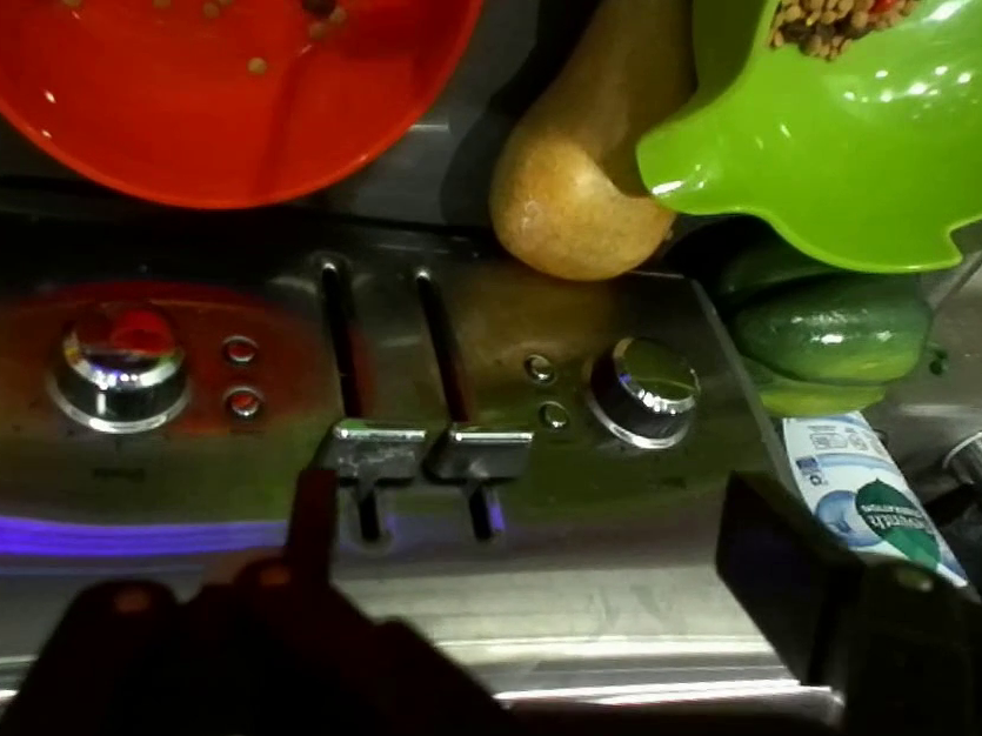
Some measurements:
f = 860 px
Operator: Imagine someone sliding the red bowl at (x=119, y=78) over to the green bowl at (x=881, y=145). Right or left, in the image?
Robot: Right.
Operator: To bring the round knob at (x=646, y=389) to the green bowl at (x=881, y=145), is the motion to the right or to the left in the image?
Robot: Right.
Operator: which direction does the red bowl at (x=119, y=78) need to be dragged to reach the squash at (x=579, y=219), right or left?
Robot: Right.
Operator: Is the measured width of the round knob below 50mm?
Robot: Yes.
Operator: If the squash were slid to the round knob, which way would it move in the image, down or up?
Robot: Down.
